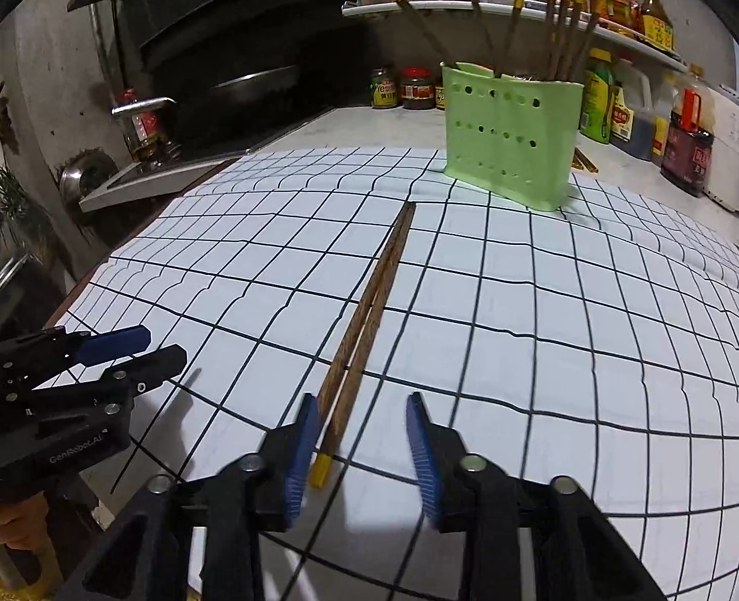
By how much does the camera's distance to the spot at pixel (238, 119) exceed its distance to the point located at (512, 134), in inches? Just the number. 14.9
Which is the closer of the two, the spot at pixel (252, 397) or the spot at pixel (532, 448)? spot at pixel (532, 448)
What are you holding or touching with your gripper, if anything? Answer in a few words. Nothing, the gripper is empty.
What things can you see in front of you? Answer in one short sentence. I can see a pair of chopsticks on a white checked cloth, a green perforated holder with sticks in it, and several bottles and jars.
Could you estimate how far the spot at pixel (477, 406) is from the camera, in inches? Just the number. 5.5
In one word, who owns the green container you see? Unknown
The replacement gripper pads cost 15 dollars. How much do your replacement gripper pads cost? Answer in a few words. 15 dollars
